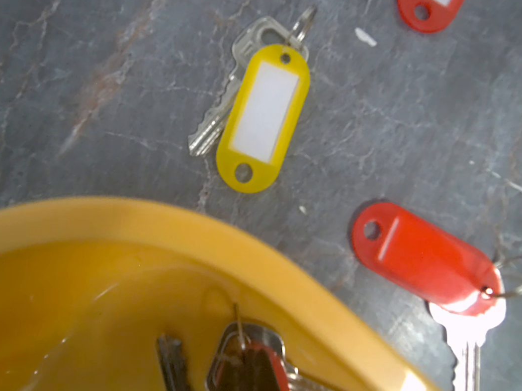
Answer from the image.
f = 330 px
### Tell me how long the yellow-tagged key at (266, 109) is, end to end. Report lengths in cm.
~4.9 cm

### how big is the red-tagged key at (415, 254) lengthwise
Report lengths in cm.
~4.5 cm

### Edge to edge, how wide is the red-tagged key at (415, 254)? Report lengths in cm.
~2.2 cm

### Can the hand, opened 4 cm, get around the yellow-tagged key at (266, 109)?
Yes

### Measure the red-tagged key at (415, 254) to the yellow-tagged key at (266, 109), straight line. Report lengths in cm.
~6.7 cm

